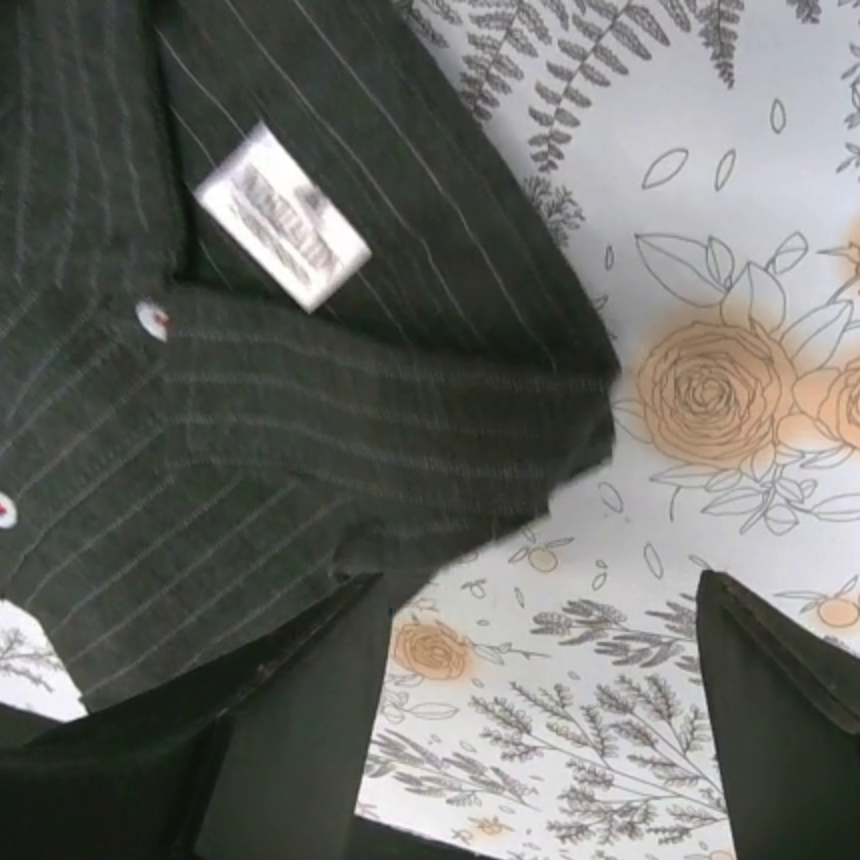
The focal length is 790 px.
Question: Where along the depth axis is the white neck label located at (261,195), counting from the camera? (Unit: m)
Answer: 0.190 m

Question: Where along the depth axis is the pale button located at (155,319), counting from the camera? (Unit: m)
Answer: 0.212 m

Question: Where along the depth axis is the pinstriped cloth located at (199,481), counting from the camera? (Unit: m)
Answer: 0.231 m

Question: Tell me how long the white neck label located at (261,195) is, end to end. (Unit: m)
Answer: 0.039 m

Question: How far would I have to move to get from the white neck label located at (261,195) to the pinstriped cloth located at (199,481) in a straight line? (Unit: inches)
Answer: 3.4 in

